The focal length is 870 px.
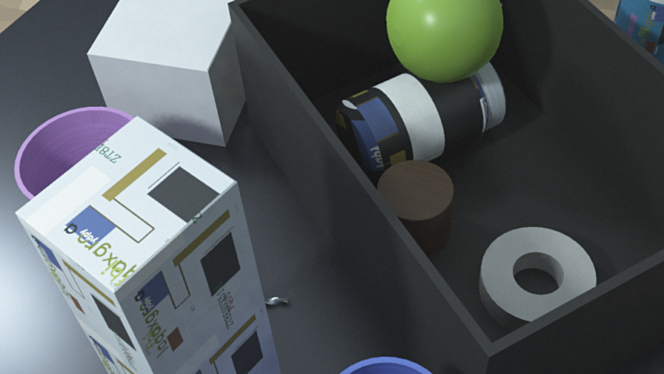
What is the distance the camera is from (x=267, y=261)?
1.941 feet

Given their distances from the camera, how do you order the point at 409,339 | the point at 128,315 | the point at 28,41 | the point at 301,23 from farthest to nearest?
1. the point at 28,41
2. the point at 301,23
3. the point at 409,339
4. the point at 128,315

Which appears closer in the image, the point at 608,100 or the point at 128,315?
the point at 128,315

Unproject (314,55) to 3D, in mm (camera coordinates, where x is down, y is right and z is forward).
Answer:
(-98, -13, 644)

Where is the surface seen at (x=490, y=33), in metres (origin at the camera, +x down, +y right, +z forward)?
(-0.097, 0.100, 0.546)

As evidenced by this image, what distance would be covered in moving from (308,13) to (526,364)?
296 mm

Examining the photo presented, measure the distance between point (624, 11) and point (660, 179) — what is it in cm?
11.6

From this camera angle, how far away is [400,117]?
58.2 centimetres

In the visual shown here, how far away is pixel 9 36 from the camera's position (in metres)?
0.750

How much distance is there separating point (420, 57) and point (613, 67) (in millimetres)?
124

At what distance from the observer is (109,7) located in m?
0.766

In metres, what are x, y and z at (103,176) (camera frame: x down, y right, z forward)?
(-0.005, -0.100, 0.380)

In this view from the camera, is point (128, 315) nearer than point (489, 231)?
Yes

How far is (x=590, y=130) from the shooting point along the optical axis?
0.608 m

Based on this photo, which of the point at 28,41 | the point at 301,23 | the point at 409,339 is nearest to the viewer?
the point at 409,339

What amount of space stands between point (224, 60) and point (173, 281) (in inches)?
11.15

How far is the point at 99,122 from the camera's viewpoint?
575 millimetres

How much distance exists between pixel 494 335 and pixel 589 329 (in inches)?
3.90

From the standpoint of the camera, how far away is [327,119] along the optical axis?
66.5cm

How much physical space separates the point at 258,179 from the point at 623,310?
0.928 feet

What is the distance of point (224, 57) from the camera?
62.3 centimetres

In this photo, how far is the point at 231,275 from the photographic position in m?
0.412
